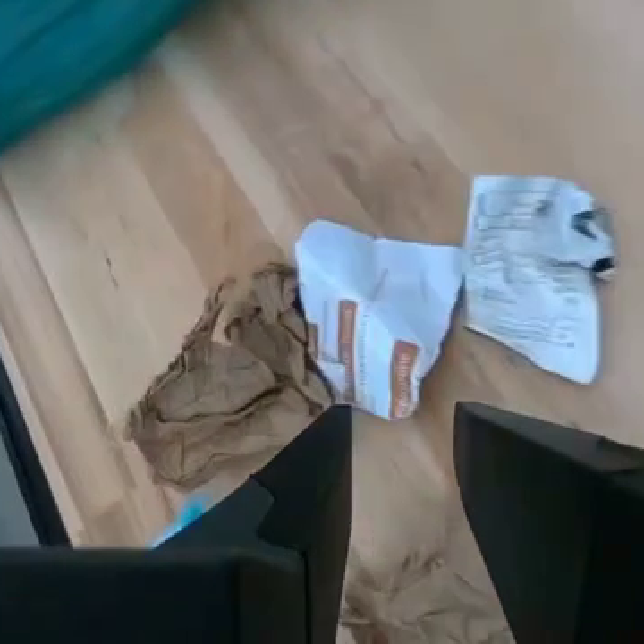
How far ahead, along the approach direction, is the teal bag at (x=15, y=65) from the gripper fingers? -> About 26.1 cm.
Gripper needs to go left or right to reach the crumpled brown paper towel at (x=220, y=387)? -> Left.
If the end effector should aim straight at the teal bag at (x=15, y=65), what in-plane move is needed? -> Left 20.0 cm and up 8.0 cm.
